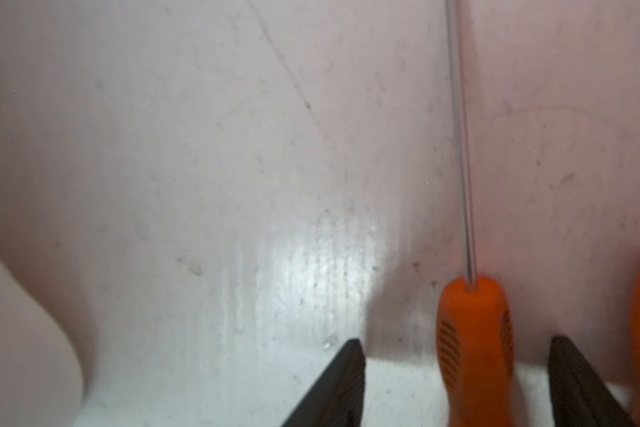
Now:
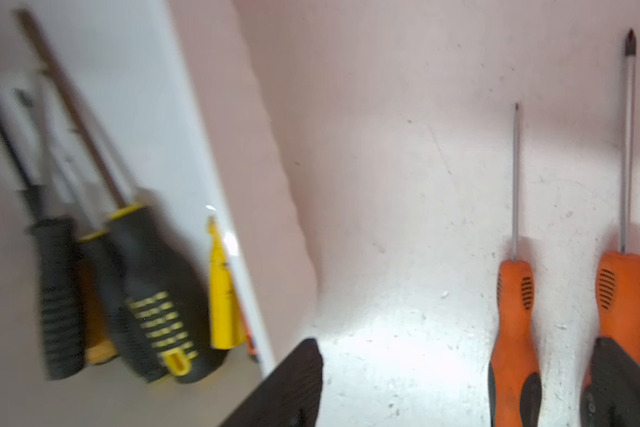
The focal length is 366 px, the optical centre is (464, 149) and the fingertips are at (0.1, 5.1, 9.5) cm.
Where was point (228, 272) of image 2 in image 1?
out of view
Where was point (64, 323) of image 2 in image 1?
out of view
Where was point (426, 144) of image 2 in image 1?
[248, 46]
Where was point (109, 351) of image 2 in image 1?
out of view
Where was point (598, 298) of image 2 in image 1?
out of view
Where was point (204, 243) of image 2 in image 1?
out of view
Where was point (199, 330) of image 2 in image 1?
out of view
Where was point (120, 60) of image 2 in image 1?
out of view
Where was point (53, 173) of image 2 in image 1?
out of view
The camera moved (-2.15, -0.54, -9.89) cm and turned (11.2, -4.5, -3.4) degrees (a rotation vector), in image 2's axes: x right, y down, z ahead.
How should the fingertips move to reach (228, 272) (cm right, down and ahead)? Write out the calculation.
Same point in image 1: out of view, so can't triangulate
Estimated depth ≈ 18.7 cm
Right of the camera ≈ -12.1 cm
Down from the camera ≈ 5.9 cm
Offset = (right, down, depth) - fingertips = (-12.1, 5.9, 18.7) - (0.1, 5.1, 9.5) = (-12.2, 0.8, 9.2) cm
Is that point where the fingertips would close? no
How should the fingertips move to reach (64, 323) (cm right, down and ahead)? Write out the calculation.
Same point in image 1: out of view, so can't triangulate
Estimated depth ≈ 18.7 cm
Right of the camera ≈ -20.5 cm
Down from the camera ≈ 8.3 cm
Offset = (right, down, depth) - fingertips = (-20.5, 8.3, 18.7) - (0.1, 5.1, 9.5) = (-20.6, 3.2, 9.2) cm
Is that point where the fingertips would close? no
